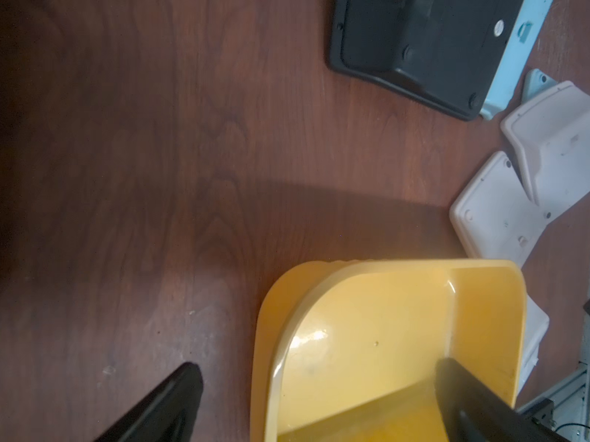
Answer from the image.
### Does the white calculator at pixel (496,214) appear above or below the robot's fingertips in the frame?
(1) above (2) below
1

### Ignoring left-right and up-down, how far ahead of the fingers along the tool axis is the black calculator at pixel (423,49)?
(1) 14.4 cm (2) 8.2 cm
1

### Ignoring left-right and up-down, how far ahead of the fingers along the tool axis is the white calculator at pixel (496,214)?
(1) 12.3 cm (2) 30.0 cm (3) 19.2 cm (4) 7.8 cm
3

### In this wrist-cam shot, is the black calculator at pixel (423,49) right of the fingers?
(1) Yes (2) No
1

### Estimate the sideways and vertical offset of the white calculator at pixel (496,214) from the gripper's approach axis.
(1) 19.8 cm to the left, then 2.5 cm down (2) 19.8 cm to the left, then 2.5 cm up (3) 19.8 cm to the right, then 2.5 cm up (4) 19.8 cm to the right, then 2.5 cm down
4

